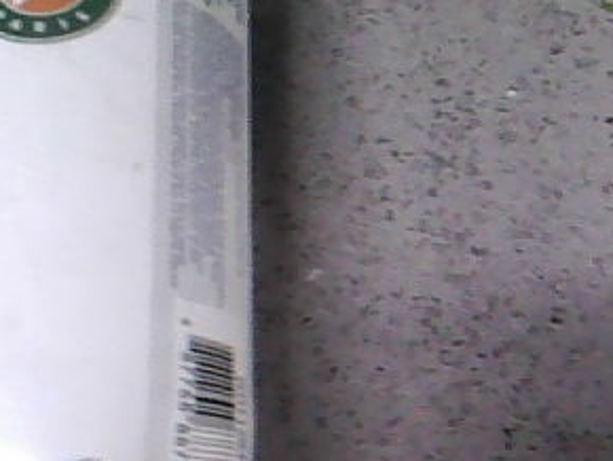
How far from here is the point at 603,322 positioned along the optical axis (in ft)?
0.80

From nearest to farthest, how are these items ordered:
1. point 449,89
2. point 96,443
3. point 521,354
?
point 96,443 → point 521,354 → point 449,89

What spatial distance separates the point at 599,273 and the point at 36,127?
13.2cm

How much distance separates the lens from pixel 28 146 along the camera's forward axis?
203 mm

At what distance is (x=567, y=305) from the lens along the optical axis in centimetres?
24.6

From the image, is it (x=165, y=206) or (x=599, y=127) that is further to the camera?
(x=599, y=127)

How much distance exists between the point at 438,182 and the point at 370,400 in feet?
0.19

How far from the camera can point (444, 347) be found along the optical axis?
0.25 meters

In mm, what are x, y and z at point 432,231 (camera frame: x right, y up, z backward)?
(31, 0, -259)

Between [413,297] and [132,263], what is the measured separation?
80 millimetres

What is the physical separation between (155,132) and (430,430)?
0.09m

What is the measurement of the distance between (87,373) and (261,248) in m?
0.08

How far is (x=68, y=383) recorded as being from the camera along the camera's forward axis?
0.19 metres

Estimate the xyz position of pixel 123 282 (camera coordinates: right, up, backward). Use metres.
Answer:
(-0.033, -0.010, -0.198)

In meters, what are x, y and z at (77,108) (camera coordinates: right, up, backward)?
(-0.043, 0.023, -0.206)

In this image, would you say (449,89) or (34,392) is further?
(449,89)

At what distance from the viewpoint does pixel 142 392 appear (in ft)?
0.63

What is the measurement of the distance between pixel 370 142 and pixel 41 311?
107 mm

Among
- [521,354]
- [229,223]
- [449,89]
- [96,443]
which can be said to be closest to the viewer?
[96,443]

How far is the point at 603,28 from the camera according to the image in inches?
10.66

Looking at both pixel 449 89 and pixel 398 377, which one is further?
pixel 449 89

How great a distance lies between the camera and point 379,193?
265 millimetres

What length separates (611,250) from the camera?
0.817 ft
